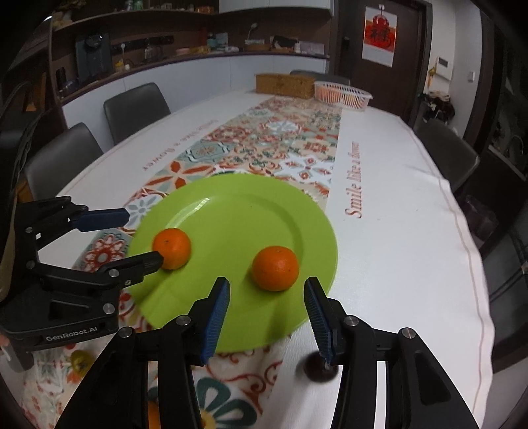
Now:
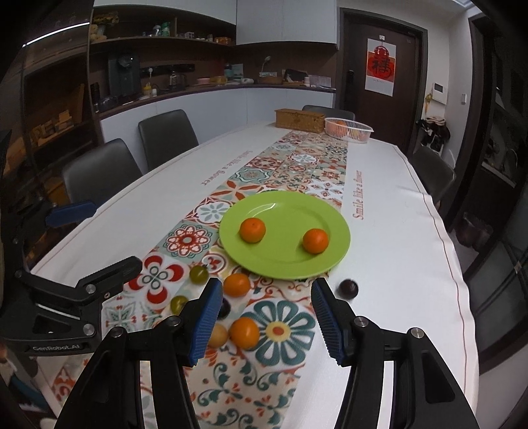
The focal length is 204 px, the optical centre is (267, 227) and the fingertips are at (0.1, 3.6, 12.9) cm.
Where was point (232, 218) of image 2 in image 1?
[152, 224]
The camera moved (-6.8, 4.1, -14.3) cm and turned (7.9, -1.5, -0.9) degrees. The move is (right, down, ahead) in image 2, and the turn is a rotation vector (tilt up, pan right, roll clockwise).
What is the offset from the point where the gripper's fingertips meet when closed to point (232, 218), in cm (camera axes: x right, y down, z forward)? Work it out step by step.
Same point in image 1: (152, 224)
Lens distortion: too large to triangulate
Depth by eye ≈ 35.9 cm
Right of the camera = (x - centre x) · depth / focal length = (232 - 267) · 35.9 / 204 = -6.2 cm
Down from the camera = (y - centre y) · depth / focal length = (218 - 227) · 35.9 / 204 = -1.6 cm
Offset = (right, down, depth) - fingertips = (-6.2, -1.6, 35.9) - (0.1, 3.6, 12.9) = (-6.3, -5.2, 23.0) cm
If I closed now, would that point be between the fingertips? no
